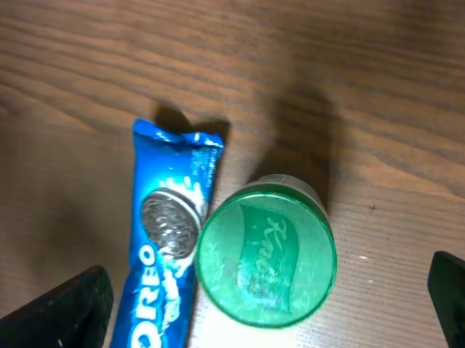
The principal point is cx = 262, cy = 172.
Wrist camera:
[request] Assuming camera axes x right, y down, z forward, what's the position vector of the green lid with respect to the gripper fingertips, in millimeters?
[reply] (2, 1, 46)
[request] Along the camera's axes (x right, y down, z forward), how many millimeters is the blue Oreo pack from the gripper's fingertips in x, in y, and in z? Make each value positive if it lies on that axis's positive side of the fingertips.
[reply] (-54, -44, 110)
